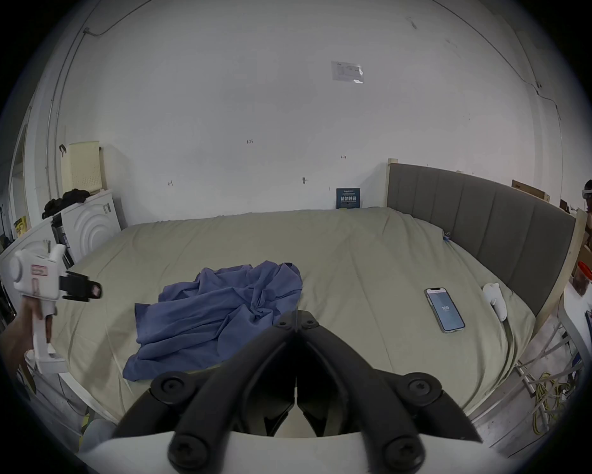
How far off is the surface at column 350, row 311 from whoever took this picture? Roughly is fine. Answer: ~0.38 m.
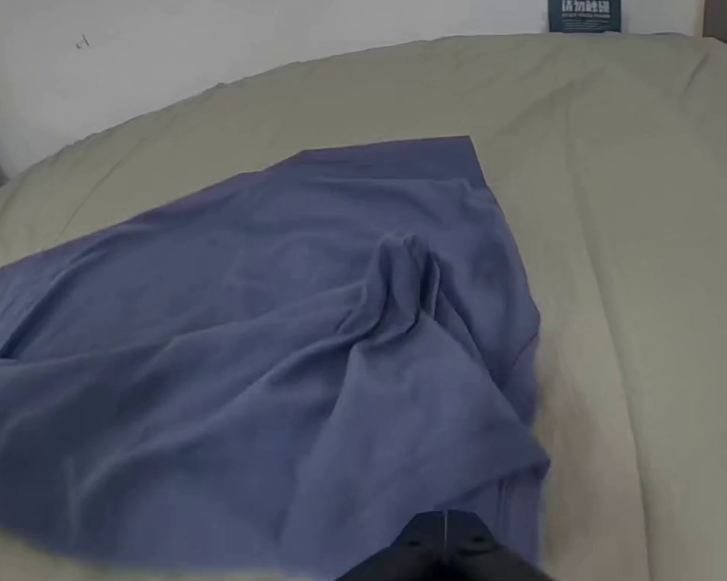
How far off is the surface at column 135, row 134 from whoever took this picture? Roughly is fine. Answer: ~0.83 m.
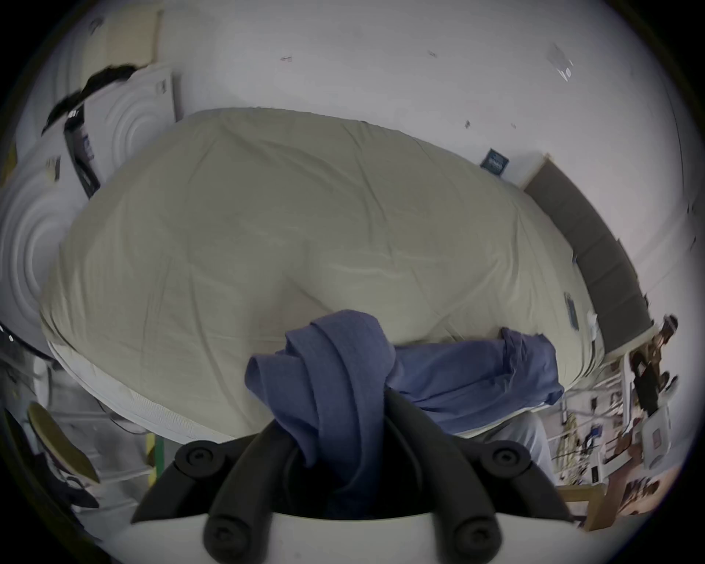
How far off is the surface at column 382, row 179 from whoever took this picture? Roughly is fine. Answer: ~0.52 m.
